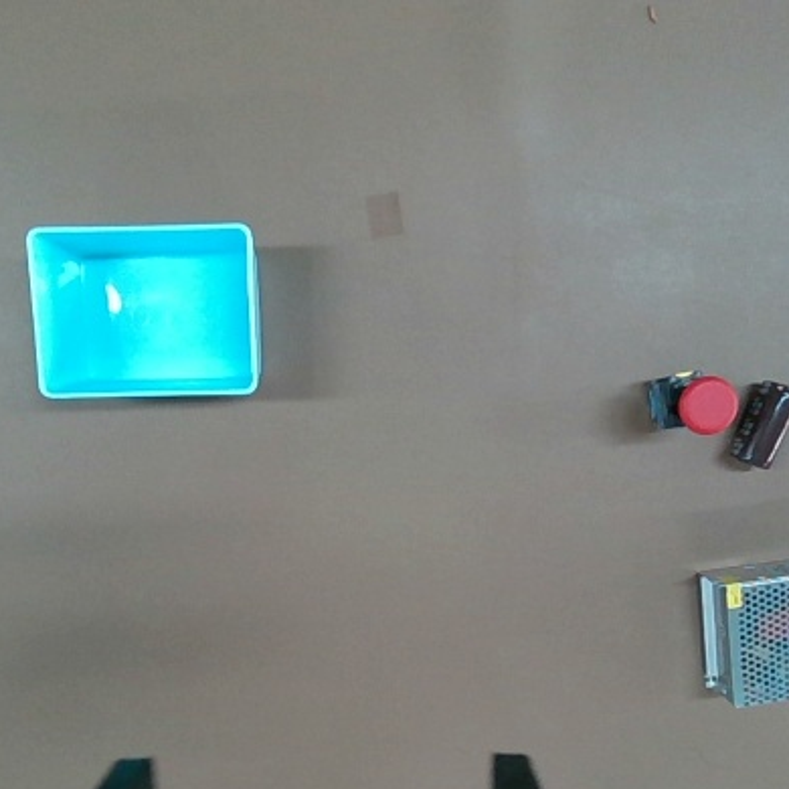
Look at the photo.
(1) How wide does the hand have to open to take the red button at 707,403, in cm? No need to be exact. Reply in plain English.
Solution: It's about 4 cm across.
